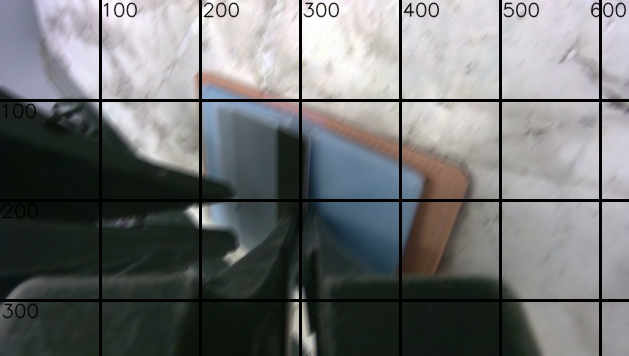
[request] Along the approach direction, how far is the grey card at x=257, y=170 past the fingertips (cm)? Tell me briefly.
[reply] Looks like 2.8 centimetres.
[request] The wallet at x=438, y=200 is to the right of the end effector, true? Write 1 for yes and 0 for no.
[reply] 1
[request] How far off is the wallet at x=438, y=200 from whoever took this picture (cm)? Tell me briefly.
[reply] Approximately 10.4 centimetres.
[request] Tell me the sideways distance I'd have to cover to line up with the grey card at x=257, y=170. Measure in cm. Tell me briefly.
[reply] 2.3 centimetres to the left.
